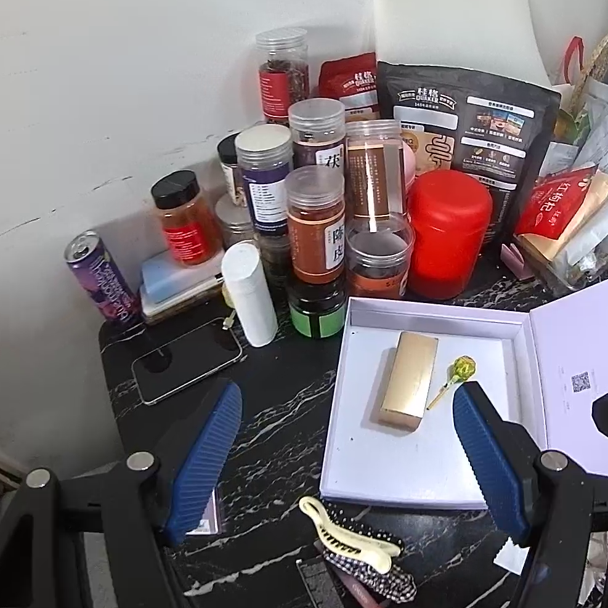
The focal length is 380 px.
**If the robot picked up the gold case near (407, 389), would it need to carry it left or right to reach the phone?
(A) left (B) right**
(A)

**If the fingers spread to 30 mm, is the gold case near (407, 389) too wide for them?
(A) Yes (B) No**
(A)

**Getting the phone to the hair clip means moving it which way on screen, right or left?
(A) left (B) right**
(B)

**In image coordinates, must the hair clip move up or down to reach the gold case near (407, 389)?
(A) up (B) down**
(A)

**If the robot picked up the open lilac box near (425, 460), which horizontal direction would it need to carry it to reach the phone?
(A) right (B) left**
(B)

